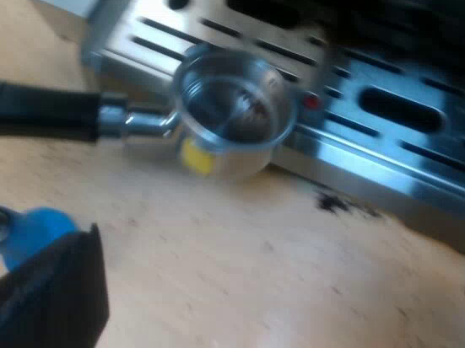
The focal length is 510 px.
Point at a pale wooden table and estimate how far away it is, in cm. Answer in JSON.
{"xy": [252, 272], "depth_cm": 35.0}
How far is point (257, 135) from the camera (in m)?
0.30
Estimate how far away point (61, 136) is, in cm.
26.9
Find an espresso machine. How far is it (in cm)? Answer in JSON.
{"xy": [405, 113], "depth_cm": 33.0}
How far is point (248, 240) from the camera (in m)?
0.36
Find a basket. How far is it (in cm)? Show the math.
Position in the image: (236, 108)
Opposite edges: (234, 50), (234, 178)
Size in pixels = 178 - 50 = 128 px
True size ≈ 7.9 cm
Depth = focal length × true size / size in pixels = 510 × 7.9 / 128 = 31.5 cm
